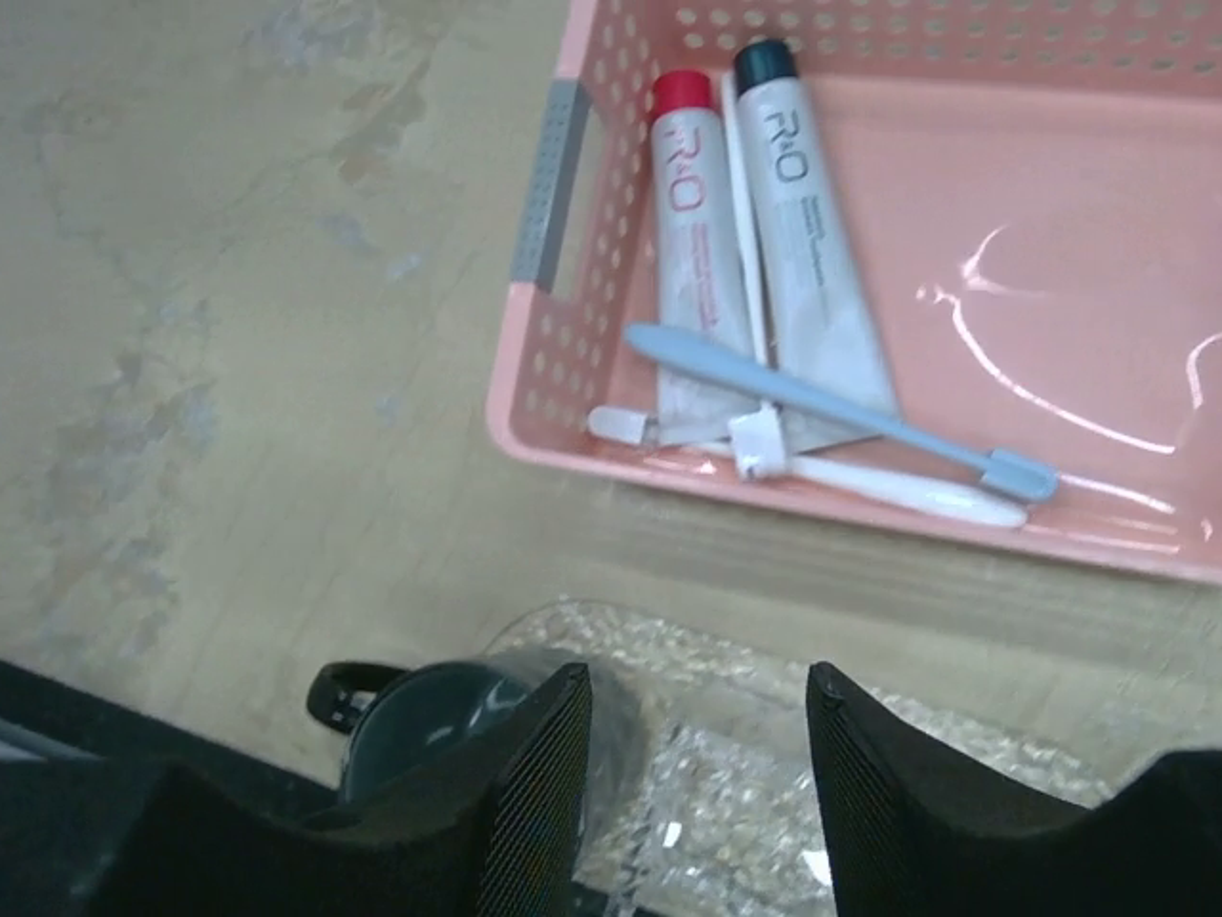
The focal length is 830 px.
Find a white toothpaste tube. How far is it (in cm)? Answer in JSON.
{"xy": [829, 348], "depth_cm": 34.3}
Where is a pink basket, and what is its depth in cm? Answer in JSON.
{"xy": [1154, 180], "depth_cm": 34.0}
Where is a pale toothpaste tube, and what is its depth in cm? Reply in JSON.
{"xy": [699, 256], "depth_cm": 35.0}
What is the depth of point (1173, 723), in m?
0.32
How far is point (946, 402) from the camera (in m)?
0.35
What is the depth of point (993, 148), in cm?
35.4
